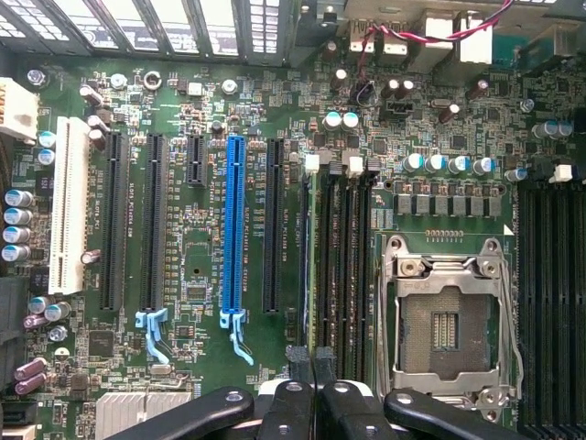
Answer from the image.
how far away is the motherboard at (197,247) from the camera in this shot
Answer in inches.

7.5 in

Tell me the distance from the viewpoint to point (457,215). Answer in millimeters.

204 mm

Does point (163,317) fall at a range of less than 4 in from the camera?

no

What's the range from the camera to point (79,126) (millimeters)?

178 mm

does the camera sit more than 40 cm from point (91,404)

no

